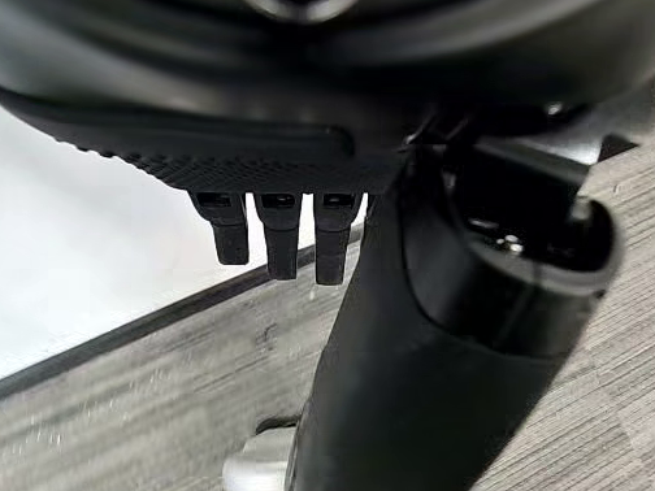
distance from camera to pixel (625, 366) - 63.4 centimeters
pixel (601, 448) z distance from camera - 59.7 centimeters
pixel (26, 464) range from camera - 48.8 centimeters
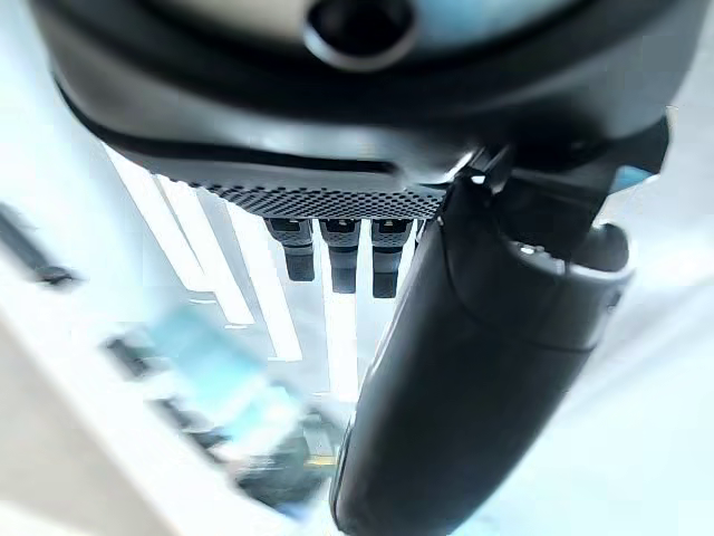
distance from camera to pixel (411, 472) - 7.0 centimeters
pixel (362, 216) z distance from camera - 9.6 centimeters
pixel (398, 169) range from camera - 5.7 centimeters
